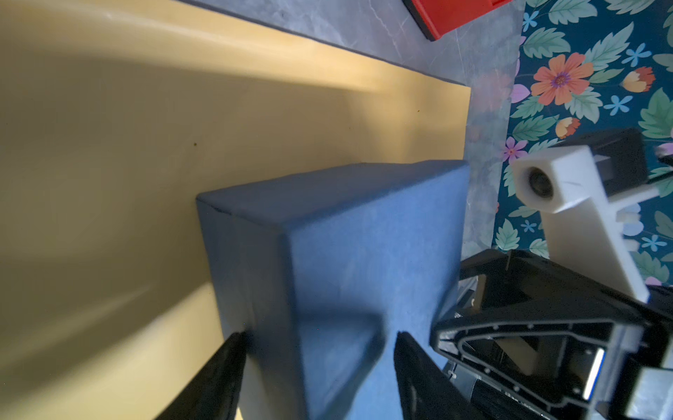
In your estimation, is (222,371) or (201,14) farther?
(201,14)

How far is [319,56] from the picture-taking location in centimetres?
14.1

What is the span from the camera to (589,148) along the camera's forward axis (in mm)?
122

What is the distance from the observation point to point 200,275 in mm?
112

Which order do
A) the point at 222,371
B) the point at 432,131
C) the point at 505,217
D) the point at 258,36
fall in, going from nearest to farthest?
the point at 222,371 < the point at 258,36 < the point at 432,131 < the point at 505,217

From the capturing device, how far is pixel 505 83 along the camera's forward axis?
0.436 m

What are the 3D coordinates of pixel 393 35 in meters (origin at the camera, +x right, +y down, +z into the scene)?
(0.055, -0.133, 0.190)

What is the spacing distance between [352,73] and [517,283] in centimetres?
18.1

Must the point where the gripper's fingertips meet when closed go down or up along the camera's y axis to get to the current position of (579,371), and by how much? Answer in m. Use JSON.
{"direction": "down", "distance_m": 0.022}

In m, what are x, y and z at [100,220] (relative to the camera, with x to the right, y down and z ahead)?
(-0.082, 0.003, 0.085)

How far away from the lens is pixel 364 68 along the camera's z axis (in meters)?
0.169

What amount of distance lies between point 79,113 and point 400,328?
14.3cm

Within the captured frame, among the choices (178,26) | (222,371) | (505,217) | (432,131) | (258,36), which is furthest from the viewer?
(505,217)

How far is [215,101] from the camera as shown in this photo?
10.6cm

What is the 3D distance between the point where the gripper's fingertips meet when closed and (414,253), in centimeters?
5.1

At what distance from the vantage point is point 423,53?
8.83 inches

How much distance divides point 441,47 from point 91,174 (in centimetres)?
30.0

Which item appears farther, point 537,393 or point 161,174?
point 537,393

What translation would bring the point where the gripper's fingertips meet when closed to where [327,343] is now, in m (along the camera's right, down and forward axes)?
(0.000, -0.012, -0.022)

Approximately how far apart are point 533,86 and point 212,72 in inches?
26.04

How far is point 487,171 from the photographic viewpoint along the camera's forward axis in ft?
1.438

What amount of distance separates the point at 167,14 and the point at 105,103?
3.9 centimetres

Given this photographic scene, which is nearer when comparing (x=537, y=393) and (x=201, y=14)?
(x=201, y=14)

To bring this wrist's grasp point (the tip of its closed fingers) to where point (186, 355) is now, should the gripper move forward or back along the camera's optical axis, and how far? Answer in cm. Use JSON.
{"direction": "forward", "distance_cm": 1.8}

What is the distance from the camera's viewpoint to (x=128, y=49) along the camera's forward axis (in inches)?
3.32

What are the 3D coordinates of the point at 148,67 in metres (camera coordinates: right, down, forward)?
(-0.067, -0.051, 0.089)

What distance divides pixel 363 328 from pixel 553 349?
0.113 meters
